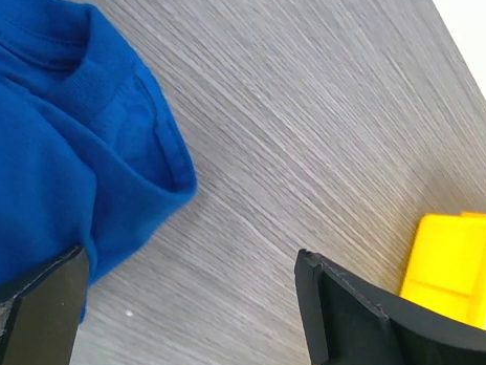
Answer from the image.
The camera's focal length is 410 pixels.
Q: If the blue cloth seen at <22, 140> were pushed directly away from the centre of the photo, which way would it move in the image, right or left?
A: left
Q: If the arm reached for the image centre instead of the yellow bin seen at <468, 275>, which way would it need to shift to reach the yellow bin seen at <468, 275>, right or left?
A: right
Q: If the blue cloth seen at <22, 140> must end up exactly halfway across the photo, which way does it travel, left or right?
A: right
